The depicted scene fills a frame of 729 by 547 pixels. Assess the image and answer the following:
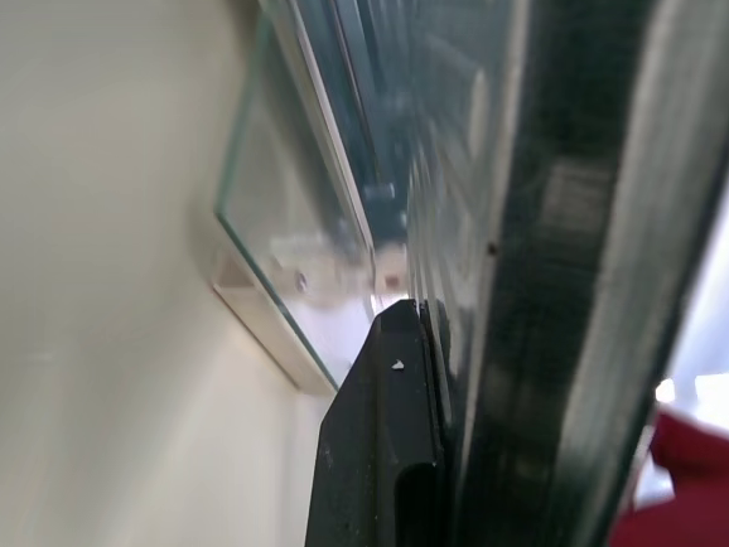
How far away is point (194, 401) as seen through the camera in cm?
19.0

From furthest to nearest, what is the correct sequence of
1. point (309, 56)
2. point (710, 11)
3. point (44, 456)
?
point (309, 56) > point (44, 456) > point (710, 11)

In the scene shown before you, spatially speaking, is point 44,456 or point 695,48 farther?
point 44,456

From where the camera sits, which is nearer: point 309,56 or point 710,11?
point 710,11

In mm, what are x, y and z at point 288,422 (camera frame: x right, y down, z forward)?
(-43, 85, 283)

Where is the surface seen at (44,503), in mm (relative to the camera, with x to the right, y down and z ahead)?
(-76, 55, 119)

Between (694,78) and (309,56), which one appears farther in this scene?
(309,56)

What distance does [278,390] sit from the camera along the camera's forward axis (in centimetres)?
27.3

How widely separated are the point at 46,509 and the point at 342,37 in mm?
236

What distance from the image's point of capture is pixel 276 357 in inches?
10.86

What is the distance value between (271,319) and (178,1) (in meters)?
0.154

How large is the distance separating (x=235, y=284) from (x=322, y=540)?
187 millimetres

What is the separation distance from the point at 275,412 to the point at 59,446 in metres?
0.149

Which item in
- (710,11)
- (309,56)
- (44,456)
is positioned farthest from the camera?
(309,56)

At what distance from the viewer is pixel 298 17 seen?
0.240 meters

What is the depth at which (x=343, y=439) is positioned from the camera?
63mm

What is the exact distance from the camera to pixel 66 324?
0.433 ft

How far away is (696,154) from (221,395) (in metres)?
0.202

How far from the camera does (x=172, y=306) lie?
18.3 cm

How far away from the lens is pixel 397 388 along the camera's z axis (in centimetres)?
6.6

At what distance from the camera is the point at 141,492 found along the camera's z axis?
0.153m

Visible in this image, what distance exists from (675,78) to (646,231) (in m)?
0.012

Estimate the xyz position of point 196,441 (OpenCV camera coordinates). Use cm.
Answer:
(-6.3, 6.4, 18.8)
